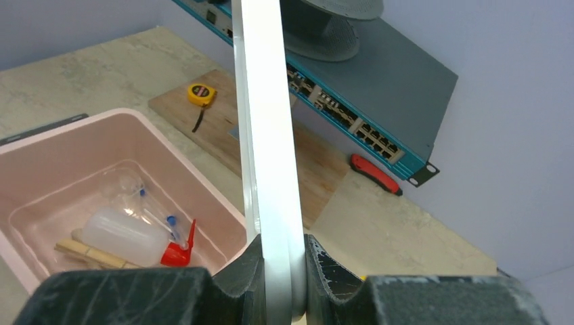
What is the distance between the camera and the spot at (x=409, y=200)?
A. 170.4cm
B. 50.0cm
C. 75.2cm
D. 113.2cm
C
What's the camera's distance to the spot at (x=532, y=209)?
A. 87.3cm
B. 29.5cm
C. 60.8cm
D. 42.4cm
C
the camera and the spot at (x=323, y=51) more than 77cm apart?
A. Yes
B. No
B
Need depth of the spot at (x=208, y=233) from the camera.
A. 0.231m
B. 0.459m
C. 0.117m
B
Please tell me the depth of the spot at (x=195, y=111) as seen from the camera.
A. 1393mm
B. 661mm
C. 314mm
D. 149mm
B
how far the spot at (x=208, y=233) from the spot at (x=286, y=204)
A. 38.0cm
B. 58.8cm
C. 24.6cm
A
